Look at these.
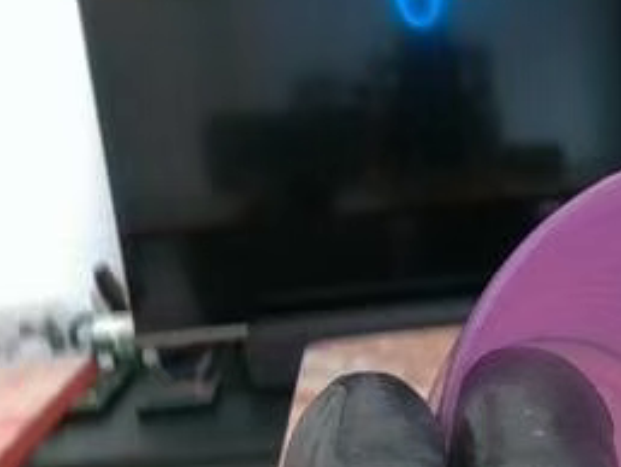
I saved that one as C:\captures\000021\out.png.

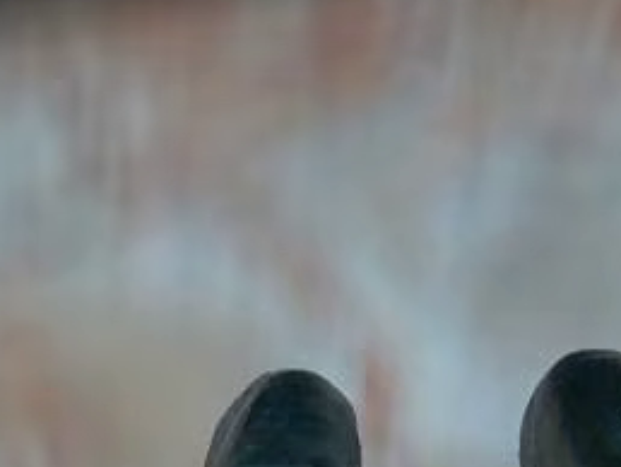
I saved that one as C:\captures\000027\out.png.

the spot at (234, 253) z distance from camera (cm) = 44
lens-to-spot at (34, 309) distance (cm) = 43
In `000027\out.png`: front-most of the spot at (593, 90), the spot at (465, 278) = spot at (465, 278)
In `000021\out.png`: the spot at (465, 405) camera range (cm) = 9
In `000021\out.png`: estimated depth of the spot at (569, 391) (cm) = 9
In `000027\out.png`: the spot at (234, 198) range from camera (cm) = 49
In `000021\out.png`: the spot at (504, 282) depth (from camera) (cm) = 11
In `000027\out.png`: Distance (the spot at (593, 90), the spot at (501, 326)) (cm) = 22
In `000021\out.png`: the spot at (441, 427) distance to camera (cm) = 9
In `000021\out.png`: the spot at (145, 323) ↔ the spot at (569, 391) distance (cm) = 125
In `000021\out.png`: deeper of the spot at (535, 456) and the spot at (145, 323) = spot at (145, 323)
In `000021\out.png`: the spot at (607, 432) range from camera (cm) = 9
